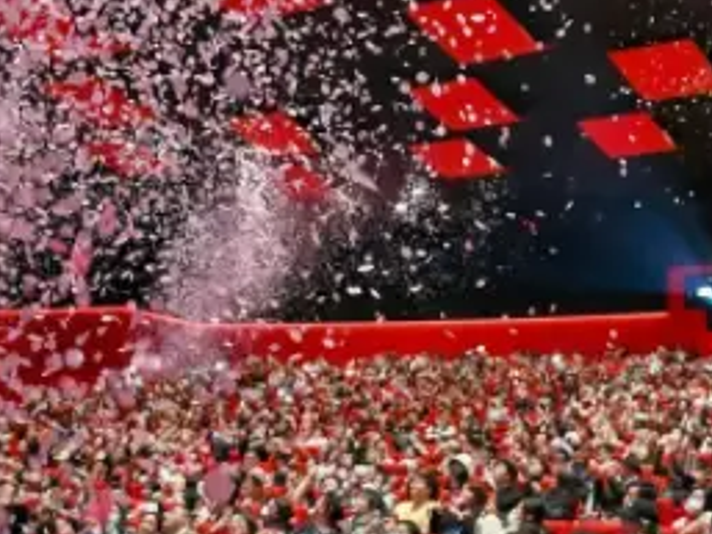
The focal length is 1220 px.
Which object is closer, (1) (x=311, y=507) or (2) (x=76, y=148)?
(1) (x=311, y=507)

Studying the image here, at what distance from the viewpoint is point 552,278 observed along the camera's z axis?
588 inches

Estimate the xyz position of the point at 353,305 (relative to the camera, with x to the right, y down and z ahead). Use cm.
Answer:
(-2, 52, 1612)

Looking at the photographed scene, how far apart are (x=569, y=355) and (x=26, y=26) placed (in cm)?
703

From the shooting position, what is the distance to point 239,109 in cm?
1208

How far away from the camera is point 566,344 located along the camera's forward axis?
14.2 meters

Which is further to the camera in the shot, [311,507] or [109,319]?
[109,319]

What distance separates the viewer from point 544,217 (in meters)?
14.8

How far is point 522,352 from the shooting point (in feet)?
46.2

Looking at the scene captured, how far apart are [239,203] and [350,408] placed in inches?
204

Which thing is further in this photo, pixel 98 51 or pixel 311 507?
pixel 98 51

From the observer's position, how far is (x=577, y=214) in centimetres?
1461

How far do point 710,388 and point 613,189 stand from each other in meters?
4.00

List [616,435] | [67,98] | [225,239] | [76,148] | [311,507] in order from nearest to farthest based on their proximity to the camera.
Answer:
[311,507] < [616,435] < [67,98] < [76,148] < [225,239]

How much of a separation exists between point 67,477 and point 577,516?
12.0 feet

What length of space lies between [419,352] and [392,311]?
1307mm

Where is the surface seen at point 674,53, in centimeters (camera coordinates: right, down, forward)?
(255, -171, 966)

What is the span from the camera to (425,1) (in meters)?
8.68

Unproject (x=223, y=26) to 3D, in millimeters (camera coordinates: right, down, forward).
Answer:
(-994, -1821, 9449)

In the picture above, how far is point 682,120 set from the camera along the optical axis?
11.5 metres

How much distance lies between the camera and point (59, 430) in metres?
11.0

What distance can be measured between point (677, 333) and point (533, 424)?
13.4 ft

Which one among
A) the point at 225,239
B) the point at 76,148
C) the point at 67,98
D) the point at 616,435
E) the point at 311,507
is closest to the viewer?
the point at 311,507
